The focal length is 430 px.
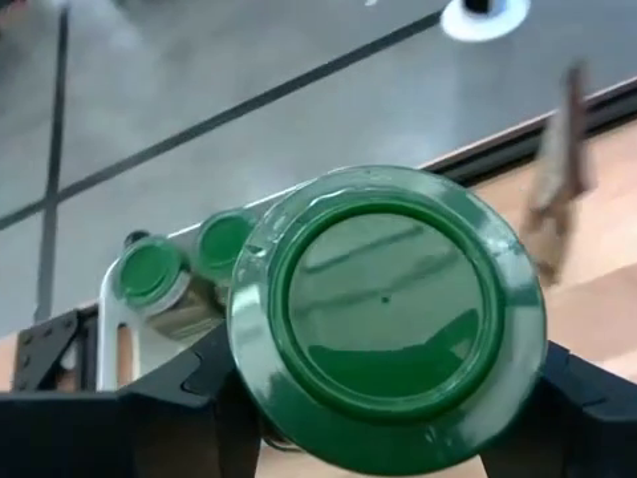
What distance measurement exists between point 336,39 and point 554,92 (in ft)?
2.898

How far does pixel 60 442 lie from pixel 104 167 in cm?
203.4

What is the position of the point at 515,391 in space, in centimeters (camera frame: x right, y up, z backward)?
(2.9, -2.2, -6.2)

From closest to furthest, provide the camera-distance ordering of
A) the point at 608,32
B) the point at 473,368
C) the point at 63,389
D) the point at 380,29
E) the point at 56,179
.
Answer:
the point at 473,368
the point at 63,389
the point at 608,32
the point at 380,29
the point at 56,179

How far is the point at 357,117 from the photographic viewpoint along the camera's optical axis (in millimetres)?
1556

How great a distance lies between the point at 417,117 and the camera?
4.851 feet

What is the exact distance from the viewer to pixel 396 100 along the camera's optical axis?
1.544 metres

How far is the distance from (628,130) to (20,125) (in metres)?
2.648

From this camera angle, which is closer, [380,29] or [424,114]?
[424,114]

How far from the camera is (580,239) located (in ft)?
0.964

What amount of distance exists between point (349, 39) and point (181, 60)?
83.6cm

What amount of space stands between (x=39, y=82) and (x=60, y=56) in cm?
20.9

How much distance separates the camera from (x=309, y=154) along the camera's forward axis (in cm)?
153.4

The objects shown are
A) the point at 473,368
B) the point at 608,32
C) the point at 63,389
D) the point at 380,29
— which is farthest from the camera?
the point at 380,29

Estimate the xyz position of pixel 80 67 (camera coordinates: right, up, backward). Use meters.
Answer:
(-1.299, 0.936, -2.305)

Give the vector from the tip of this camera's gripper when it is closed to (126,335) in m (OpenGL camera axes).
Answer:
(-0.141, -0.046, -0.183)

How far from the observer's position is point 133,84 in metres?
2.069

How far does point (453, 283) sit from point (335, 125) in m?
1.560

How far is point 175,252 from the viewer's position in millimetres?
241

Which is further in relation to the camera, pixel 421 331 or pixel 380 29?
pixel 380 29

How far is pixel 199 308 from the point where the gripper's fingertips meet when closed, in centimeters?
15.5

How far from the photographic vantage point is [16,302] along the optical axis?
1.611 m

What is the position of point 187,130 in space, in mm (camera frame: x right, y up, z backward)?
(-548, 452, -1787)

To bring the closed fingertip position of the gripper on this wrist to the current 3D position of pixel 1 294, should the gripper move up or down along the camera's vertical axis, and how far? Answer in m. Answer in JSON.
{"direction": "down", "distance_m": 0.198}

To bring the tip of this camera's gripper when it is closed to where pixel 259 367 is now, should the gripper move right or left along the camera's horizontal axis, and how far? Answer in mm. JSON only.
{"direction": "left", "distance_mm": 17}

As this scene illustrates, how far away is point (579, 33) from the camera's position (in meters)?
1.459

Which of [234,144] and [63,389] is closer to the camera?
[63,389]
